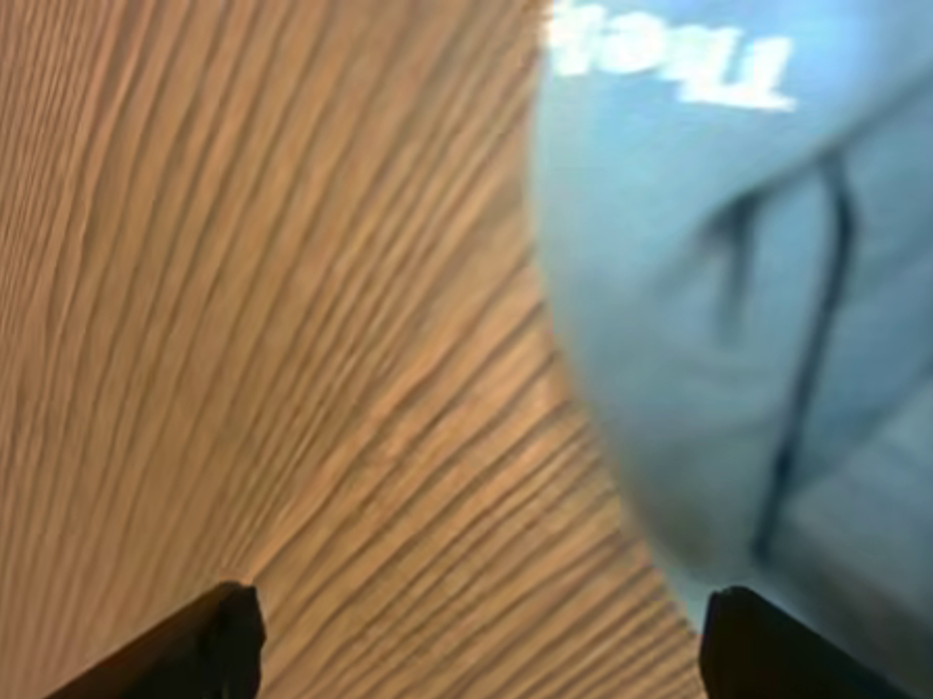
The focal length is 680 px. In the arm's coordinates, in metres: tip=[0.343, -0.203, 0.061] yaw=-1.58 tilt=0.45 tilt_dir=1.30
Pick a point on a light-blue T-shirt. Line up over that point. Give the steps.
Light-blue T-shirt: pixel (863, 314)
Going straight down, the gripper lands at: (609, 440)
Error right in the picture: about 0.046 m
Error up in the picture: about 0.034 m
Picture right, in the arm's axes = (cos(yaw), sin(yaw)) = (cos(-1.58), sin(-1.58)) = (-0.009, -1.000)
Picture up, in the arm's axes = (-sin(yaw), cos(yaw)) = (1.000, -0.009)
Move = error right * picture right + error up * picture up = 0.046 * (-0.009, -1.000) + 0.034 * (1.000, -0.009) = (0.034, -0.046) m
Goal = tip + move = (0.343, -0.203) + (0.034, -0.046) = (0.377, -0.249) m
Distance to move = sqrt(0.034^2 + (-0.046)^2) = 0.057 m
Lined up before moving (within 0.02 m)? 0.057 >= 0.02, so no
